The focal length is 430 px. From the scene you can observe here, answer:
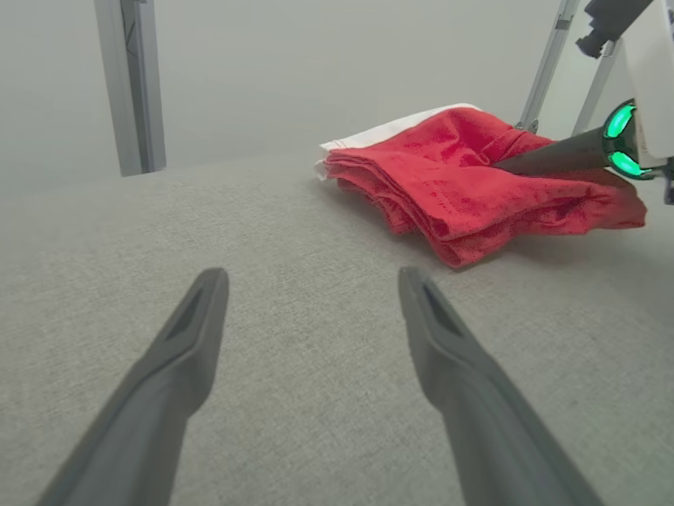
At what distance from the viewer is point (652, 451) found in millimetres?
187

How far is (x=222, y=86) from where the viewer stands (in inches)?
24.82

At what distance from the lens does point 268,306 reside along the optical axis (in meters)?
0.212

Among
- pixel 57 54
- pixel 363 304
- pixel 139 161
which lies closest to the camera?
pixel 363 304

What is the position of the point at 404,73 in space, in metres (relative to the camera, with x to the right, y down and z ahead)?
(0.130, -0.347, 0.817)

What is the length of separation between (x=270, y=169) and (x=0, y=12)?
14.42 inches

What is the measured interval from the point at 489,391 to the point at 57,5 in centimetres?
59.6

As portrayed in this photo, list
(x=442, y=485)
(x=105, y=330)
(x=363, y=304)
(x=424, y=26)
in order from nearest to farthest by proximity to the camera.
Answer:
(x=442, y=485)
(x=105, y=330)
(x=363, y=304)
(x=424, y=26)

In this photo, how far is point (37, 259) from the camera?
0.739ft

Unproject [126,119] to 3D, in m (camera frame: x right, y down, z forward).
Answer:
(-0.290, -0.184, 0.570)

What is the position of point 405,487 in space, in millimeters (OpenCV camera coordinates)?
(23, 80, 153)

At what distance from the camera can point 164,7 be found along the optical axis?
527mm

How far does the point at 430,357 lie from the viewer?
3.27 inches

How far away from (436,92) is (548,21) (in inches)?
14.40

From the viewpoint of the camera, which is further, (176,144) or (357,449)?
(176,144)

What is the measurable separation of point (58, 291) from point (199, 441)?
112 mm

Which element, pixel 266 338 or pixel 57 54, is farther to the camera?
pixel 57 54

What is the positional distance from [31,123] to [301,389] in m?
0.530

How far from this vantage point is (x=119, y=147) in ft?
1.909

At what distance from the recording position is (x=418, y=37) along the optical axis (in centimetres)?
79.5

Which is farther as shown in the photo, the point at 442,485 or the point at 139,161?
the point at 139,161

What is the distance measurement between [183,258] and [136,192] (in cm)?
10.6

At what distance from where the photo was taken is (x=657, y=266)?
12.02 inches
